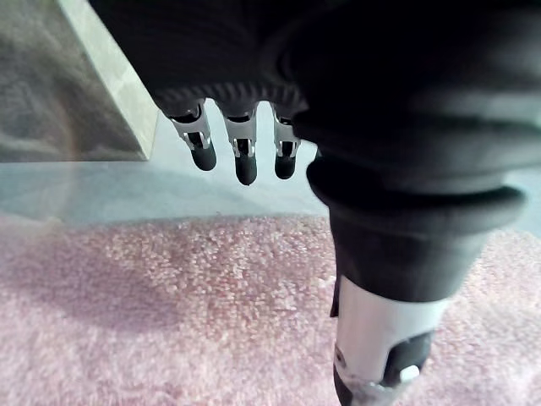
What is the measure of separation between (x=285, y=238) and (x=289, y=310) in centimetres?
4.8

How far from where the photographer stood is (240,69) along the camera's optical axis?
0.226 feet

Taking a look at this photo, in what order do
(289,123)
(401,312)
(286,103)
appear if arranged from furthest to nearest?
1. (289,123)
2. (286,103)
3. (401,312)

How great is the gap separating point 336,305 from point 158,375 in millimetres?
108

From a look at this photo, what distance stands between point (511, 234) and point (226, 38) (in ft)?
0.798

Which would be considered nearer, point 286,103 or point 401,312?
point 401,312

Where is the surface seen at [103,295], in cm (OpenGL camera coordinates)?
(-10.1, -4.8, -14.8)

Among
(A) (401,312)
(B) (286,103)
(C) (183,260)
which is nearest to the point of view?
(A) (401,312)

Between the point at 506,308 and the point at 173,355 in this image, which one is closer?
the point at 173,355

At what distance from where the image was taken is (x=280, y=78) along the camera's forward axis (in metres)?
0.067

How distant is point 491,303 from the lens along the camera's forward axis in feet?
0.553

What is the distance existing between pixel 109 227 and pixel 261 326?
0.389 ft

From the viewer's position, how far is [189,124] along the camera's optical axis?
0.458ft

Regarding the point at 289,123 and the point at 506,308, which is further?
the point at 506,308

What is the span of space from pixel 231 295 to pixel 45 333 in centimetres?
10.0

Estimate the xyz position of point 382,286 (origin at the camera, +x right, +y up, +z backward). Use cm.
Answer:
(2.5, -1.7, -6.0)

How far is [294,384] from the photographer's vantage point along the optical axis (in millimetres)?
137

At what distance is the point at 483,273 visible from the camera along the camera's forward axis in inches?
7.02

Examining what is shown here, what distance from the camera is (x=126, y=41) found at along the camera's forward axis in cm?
6.6

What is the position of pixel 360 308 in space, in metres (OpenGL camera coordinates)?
(0.021, -0.025, -0.066)

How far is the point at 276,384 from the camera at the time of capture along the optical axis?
0.137 metres

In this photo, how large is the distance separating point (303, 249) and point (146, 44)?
0.139 metres

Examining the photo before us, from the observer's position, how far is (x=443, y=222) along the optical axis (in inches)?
1.99
